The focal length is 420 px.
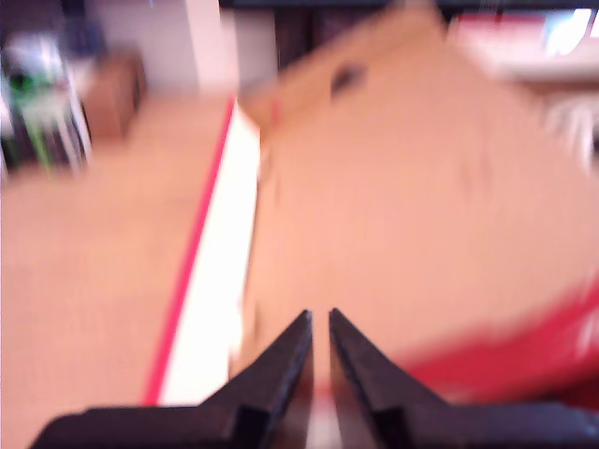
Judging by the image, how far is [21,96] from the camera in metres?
0.380

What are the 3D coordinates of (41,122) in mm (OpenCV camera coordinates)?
(-231, -96, 366)

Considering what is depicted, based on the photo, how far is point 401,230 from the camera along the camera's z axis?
0.227 metres

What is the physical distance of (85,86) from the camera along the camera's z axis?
0.413 meters

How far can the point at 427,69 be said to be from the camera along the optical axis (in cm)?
33.0

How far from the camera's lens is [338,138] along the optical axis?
0.334 m

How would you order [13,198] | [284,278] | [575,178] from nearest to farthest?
[575,178]
[284,278]
[13,198]

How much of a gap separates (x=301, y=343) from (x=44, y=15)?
542mm

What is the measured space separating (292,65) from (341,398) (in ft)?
1.669

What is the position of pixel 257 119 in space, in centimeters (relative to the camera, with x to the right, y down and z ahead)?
(-5.2, -11.4, 42.3)

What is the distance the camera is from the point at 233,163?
13.10 inches

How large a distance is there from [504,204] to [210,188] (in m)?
0.186

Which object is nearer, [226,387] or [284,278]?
[226,387]

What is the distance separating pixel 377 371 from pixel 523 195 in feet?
0.464

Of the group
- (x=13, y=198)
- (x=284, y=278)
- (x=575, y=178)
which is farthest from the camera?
(x=13, y=198)

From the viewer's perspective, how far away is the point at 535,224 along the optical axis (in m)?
0.181

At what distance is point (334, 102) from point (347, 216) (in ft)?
0.552

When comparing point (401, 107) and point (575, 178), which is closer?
point (575, 178)

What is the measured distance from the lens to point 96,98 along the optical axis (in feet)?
1.337

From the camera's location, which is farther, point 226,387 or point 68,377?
point 68,377

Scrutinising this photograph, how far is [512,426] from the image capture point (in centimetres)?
5.4

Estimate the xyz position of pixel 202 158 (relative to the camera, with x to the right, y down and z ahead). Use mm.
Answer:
(-106, -74, 418)

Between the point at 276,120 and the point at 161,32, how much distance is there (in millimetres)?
216
